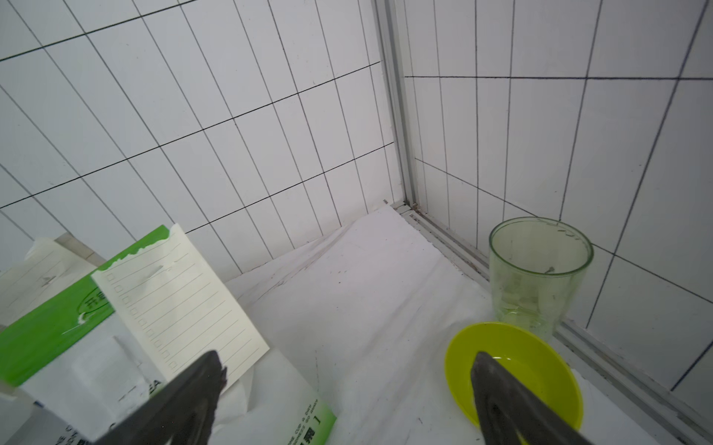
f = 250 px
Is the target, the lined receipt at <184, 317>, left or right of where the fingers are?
left
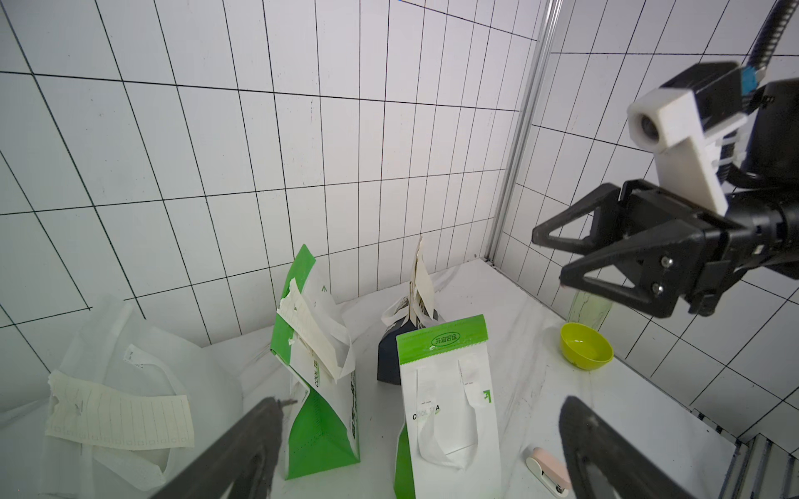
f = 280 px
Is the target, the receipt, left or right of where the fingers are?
left
